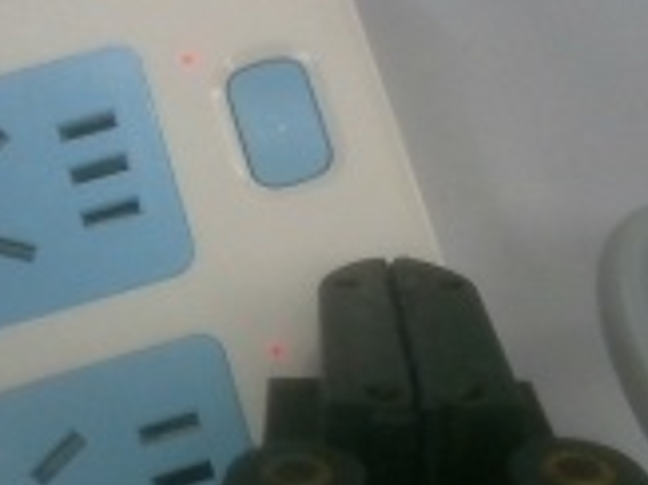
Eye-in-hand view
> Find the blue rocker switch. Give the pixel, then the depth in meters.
column 280, row 117, 0.119 meters
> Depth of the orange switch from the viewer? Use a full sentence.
I'd need a view that shows the orange switch, and this one doesn't.
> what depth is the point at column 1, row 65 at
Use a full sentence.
From the lens, the point at column 1, row 65 is about 0.118 meters away.
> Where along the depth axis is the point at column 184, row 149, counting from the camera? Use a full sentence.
The distance between the lens and the point at column 184, row 149 is 0.117 meters.
